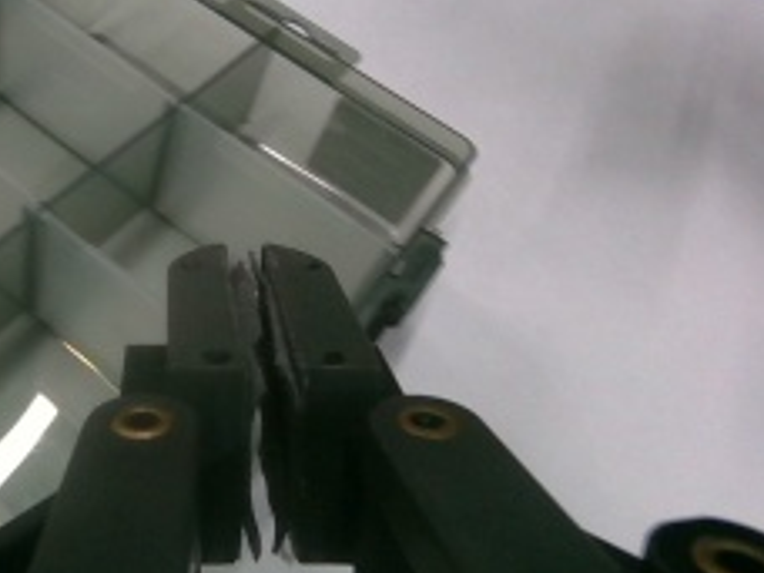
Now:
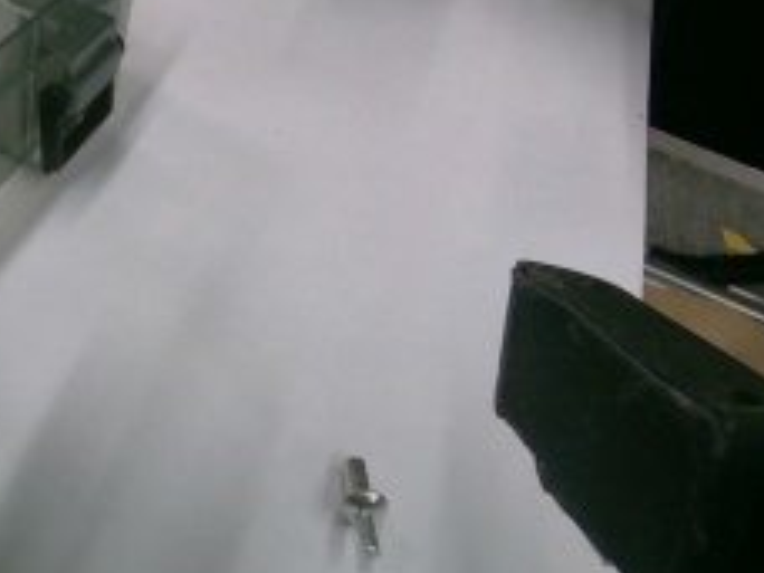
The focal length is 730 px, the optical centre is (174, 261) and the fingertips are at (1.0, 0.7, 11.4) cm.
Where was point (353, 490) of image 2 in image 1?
out of view
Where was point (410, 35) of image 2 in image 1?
[655, 222]
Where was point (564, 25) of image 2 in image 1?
out of view
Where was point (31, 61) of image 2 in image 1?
[382, 284]
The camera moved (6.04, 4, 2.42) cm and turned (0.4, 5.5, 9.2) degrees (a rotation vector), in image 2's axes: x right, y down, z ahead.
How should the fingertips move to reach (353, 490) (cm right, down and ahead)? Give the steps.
Match in image 1: out of view, so can't triangulate
Depth by eye ≈ 13.2 cm
Right of the camera = (x - centre x) * depth / focal length = (353 - 174) * 13.2 / 730 = 3.2 cm
Down from the camera = (y - centre y) * depth / focal length = (490 - 261) * 13.2 / 730 = 4.1 cm
From the fingertips = (right, down, depth) - fingertips = (3.2, 4.1, 13.2) - (1.0, 0.7, 11.4) = (2.2, 3.4, 1.8) cm
Between the fingers? no
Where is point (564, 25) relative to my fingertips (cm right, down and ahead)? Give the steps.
Match in image 1: out of view, so can't triangulate
Depth by eye ≈ 26.2 cm
Right of the camera ≈ 14.1 cm
Down from the camera ≈ -8.6 cm
From the fingertips = (right, down, depth) - fingertips = (14.1, -8.6, 26.2) - (1.0, 0.7, 11.4) = (13.1, -9.3, 14.8) cm
Between the fingers? no
